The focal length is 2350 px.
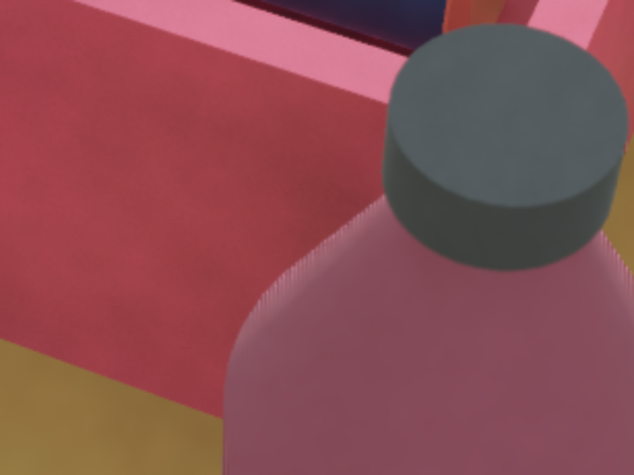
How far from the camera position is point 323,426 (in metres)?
0.320

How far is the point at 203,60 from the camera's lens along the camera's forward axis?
16.84 inches

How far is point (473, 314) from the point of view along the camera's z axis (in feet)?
0.994

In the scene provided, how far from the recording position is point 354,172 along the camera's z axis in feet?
1.428
